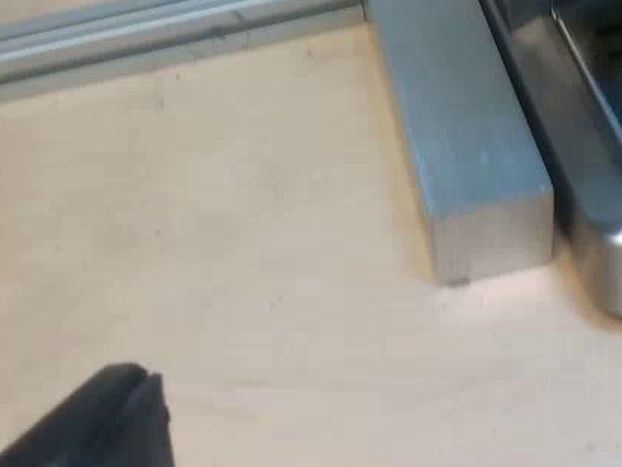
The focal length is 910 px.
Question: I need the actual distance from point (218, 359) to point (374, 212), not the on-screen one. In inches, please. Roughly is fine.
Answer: 4 in.

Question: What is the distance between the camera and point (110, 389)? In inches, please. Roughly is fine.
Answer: 4 in.

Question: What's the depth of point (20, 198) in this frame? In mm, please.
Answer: 469 mm.

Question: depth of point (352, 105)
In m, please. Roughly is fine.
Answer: 0.47 m.

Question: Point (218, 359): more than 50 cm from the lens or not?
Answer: No.

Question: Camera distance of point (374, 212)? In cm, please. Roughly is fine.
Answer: 43 cm.

